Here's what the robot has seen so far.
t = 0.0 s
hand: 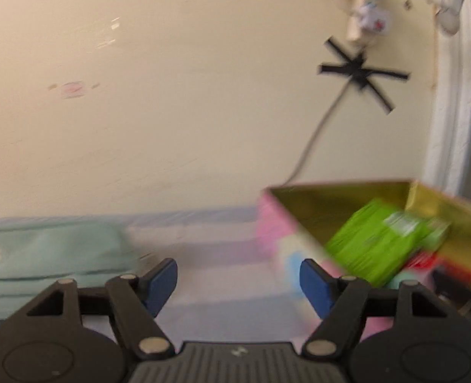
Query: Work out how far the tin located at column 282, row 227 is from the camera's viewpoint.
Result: 283 millimeters.
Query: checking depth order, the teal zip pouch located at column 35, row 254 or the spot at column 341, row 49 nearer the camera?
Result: I'd say the teal zip pouch located at column 35, row 254.
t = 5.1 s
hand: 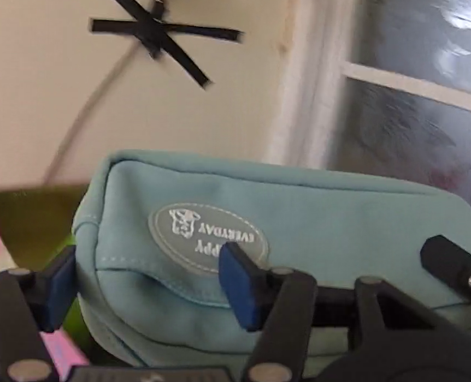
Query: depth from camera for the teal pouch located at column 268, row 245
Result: Maybe 165 millimeters.
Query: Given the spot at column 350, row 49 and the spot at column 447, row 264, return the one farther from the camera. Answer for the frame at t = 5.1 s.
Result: The spot at column 350, row 49 is more distant.
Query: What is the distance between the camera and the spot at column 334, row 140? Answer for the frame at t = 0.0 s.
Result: Around 505 millimeters.
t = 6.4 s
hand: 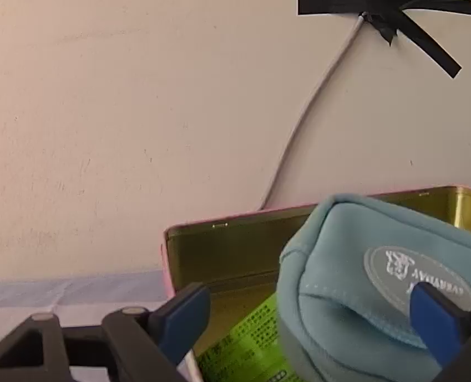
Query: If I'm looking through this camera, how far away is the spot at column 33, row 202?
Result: Around 378 millimeters.
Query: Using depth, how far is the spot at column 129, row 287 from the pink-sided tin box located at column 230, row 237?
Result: Straight line: 123 millimeters.
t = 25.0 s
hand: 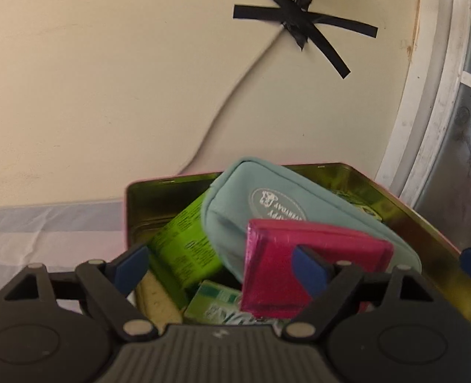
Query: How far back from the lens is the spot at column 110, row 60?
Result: The spot at column 110, row 60 sits about 260 millimeters away.
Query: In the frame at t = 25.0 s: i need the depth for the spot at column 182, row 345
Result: Depth: 55 millimeters.
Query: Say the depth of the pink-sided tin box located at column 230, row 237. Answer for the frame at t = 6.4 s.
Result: About 311 millimeters from the camera.
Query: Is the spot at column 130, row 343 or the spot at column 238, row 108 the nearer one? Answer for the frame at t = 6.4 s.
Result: Going with the spot at column 130, row 343.
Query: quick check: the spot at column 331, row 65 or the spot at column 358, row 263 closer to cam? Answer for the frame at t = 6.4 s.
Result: The spot at column 358, row 263 is closer to the camera.
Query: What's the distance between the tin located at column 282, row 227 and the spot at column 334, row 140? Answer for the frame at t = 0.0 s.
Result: Around 293 millimeters, point to point.
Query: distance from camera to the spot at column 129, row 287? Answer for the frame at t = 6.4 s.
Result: That's 369 millimeters.
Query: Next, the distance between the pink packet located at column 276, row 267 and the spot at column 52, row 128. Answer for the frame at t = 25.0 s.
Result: Around 300 millimeters.
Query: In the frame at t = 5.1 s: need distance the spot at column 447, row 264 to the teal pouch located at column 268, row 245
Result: The distance is about 88 millimeters.
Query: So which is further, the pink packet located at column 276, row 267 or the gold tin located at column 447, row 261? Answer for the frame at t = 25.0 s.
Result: The gold tin is the more distant one.
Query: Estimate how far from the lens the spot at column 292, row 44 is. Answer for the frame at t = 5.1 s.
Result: That's 635 millimeters.
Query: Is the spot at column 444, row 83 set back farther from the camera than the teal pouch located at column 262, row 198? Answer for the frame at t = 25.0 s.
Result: Yes.
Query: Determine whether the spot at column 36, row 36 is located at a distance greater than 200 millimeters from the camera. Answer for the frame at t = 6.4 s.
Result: Yes.
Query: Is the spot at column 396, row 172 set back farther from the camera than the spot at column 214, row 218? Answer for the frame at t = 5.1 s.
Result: Yes.
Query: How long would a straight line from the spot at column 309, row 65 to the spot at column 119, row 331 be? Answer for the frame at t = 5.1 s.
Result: roughly 584 millimeters
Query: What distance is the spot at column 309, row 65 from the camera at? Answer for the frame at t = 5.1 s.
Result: 632 millimeters or so.
